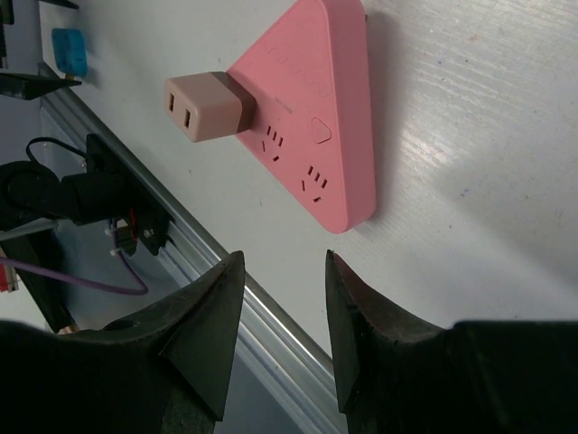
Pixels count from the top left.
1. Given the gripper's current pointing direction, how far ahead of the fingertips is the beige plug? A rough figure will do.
10 centimetres along the approach axis.
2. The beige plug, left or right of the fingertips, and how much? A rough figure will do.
About 5 centimetres left, I think.
